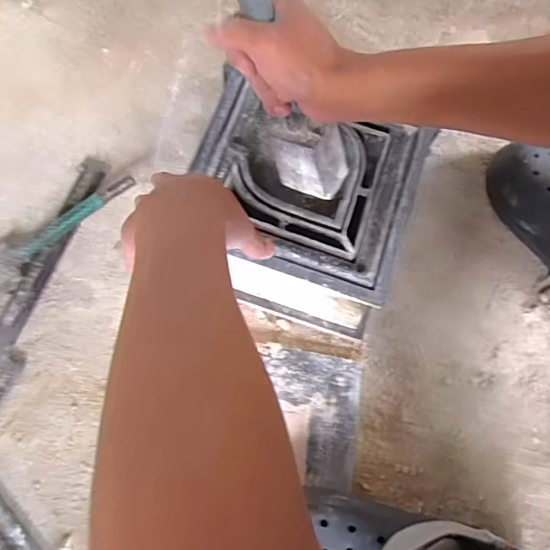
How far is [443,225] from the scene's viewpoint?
64.1cm

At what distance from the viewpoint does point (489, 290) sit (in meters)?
0.62

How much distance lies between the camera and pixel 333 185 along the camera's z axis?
1.553 ft

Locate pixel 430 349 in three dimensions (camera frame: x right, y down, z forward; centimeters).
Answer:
(19.2, 9.2, 59.3)

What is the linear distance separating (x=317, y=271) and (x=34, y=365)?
36.0cm

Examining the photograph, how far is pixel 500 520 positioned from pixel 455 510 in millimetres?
48

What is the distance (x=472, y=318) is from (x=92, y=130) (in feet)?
1.82

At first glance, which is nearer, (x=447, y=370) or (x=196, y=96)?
(x=447, y=370)

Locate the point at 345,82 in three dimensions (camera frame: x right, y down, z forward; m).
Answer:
(0.050, -0.135, 0.338)

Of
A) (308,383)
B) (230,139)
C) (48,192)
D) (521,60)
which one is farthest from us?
(48,192)

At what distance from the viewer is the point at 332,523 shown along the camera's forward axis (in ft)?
1.52

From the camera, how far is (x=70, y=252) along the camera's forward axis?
1.981 feet

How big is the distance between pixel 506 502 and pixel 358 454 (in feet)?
0.56

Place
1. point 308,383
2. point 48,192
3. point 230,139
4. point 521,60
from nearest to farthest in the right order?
1. point 521,60
2. point 230,139
3. point 308,383
4. point 48,192

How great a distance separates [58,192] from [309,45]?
42.3 cm

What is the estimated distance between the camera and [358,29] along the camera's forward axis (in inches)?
28.38

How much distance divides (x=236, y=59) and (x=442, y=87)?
0.15m

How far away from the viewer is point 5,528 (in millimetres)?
519

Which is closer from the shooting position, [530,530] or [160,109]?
[530,530]

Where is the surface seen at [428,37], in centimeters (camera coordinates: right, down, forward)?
(23.1, -35.9, 72.6)

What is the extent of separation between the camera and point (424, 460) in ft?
1.83

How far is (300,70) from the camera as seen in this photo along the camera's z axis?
335mm

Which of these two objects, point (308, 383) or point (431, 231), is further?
point (431, 231)
